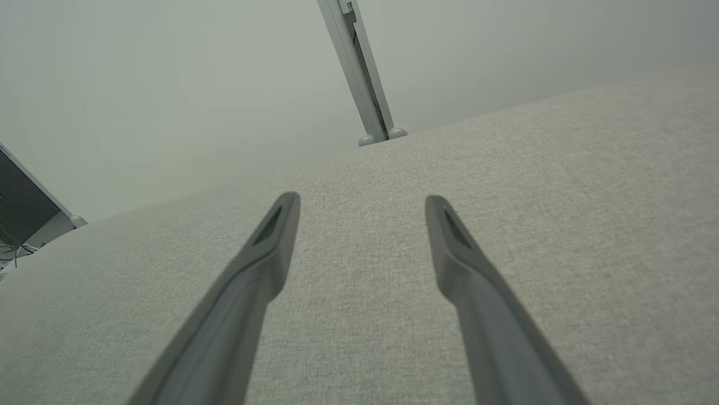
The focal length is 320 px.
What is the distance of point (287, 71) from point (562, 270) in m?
0.607

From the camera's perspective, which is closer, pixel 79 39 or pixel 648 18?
pixel 648 18

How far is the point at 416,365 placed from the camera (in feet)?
0.563

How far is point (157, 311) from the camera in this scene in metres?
0.275

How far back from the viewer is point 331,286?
0.231 m

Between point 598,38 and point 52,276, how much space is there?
0.912 meters

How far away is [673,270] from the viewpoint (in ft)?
0.531

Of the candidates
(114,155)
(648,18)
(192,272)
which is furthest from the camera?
(114,155)

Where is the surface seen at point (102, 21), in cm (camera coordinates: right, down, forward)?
(-51.6, -36.2, 61.5)

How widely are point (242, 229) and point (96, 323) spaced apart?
0.495 ft

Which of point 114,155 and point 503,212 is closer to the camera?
point 503,212

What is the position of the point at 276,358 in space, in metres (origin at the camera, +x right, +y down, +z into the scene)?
(-0.051, 0.096, 0.202)

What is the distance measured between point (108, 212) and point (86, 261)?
69.0 centimetres

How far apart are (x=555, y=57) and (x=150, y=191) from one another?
1.016 metres

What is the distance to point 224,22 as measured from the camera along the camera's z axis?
59.2 centimetres

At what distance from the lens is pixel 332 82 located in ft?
2.103

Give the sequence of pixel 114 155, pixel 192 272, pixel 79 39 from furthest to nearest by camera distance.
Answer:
1. pixel 114 155
2. pixel 79 39
3. pixel 192 272

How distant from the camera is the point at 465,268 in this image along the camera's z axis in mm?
79

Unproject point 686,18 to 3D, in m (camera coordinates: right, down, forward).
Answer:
(0.544, -0.305, 0.479)

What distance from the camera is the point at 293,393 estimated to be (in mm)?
183

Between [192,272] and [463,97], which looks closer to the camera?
[192,272]

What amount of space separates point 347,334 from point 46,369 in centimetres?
27.4

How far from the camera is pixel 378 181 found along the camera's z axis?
12.53 inches
